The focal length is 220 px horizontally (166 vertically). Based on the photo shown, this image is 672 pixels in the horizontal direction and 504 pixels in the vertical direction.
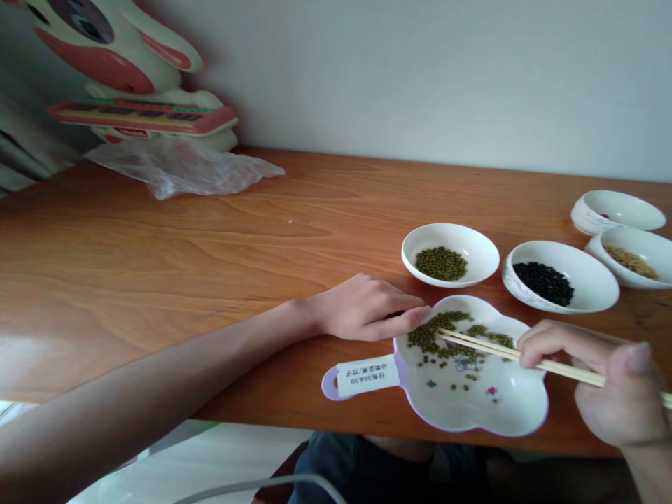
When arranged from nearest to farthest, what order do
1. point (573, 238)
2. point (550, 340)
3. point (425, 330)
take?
point (550, 340) → point (425, 330) → point (573, 238)

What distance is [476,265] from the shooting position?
9.53 inches

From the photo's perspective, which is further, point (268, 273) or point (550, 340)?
point (268, 273)

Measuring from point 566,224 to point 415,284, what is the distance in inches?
13.02

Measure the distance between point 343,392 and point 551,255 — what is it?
0.32 metres

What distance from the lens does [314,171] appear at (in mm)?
477

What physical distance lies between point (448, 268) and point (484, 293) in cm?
6.6

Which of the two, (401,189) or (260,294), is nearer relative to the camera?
(260,294)

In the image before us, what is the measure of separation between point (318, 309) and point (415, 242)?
15.4 centimetres

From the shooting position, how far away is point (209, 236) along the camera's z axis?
381mm

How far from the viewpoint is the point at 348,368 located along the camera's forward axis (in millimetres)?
189

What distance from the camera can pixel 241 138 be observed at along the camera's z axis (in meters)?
0.57

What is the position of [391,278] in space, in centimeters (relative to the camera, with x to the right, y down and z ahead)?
(7.6, 4.8, 28.5)

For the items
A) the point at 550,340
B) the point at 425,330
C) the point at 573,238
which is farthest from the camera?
the point at 573,238

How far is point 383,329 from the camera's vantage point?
194 mm

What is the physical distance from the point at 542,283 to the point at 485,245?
102 mm

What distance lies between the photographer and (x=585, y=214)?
0.25m

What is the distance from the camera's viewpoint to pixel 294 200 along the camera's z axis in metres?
0.42

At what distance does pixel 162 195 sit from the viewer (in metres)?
0.44

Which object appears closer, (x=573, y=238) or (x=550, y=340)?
(x=550, y=340)

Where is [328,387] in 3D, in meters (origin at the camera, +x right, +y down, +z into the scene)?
(-0.004, 0.146, 0.183)

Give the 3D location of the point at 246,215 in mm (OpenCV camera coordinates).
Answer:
(-137, -78, 405)

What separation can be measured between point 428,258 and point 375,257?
0.08m
